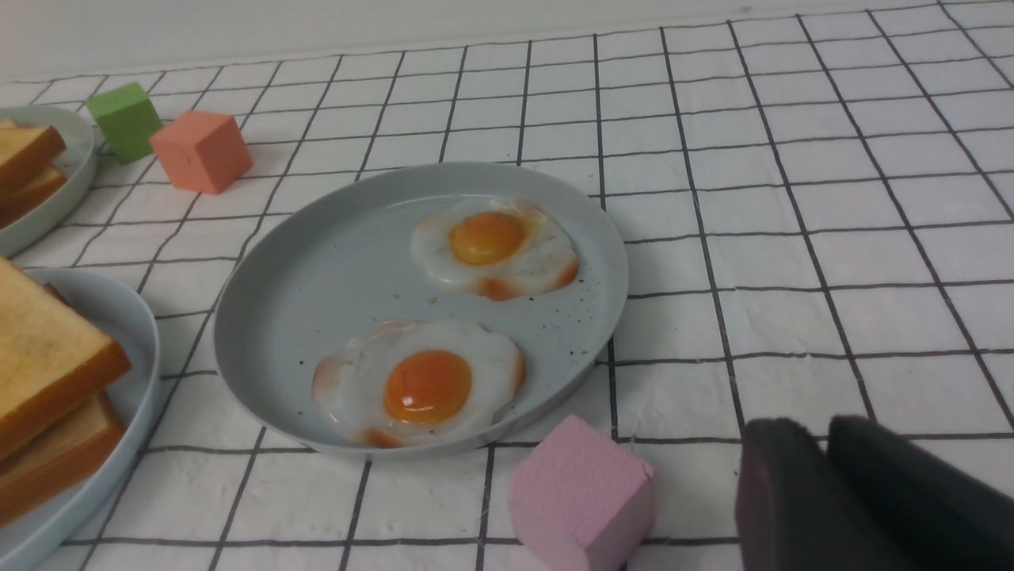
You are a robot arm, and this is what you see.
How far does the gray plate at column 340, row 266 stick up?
1.6 cm.

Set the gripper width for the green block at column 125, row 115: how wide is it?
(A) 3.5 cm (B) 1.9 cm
(A)

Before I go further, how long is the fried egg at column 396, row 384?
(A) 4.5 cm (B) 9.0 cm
(B)

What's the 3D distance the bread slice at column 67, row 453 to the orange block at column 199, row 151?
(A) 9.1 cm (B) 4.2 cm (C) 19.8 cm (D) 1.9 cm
(C)

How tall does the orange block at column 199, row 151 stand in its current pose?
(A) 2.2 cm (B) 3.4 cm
(B)

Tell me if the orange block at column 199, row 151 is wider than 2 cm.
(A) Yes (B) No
(A)

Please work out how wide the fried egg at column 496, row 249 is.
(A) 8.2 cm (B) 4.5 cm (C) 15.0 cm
(A)

